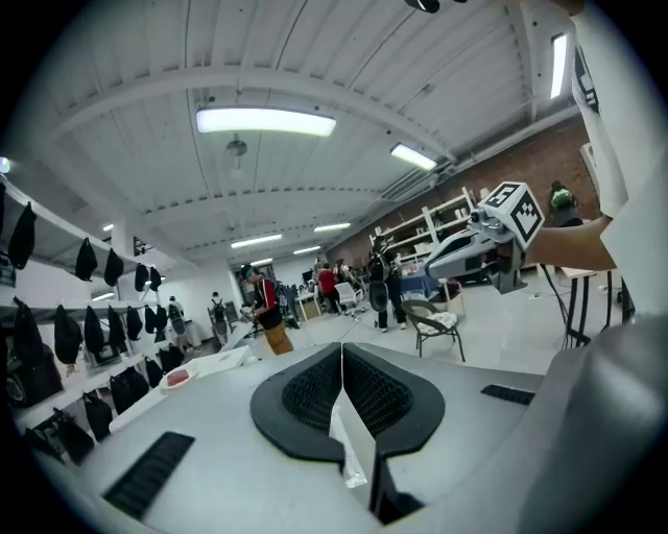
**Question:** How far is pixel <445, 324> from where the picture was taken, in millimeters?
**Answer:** Around 1284 mm

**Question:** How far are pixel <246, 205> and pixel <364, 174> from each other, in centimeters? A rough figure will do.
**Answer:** Around 234 cm

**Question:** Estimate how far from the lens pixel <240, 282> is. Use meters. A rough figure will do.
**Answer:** Around 4.78 m

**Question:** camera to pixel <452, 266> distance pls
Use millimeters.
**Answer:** Around 200 mm

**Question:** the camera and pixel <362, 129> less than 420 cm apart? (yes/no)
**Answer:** Yes

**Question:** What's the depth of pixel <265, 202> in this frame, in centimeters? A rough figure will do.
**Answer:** Around 251 cm

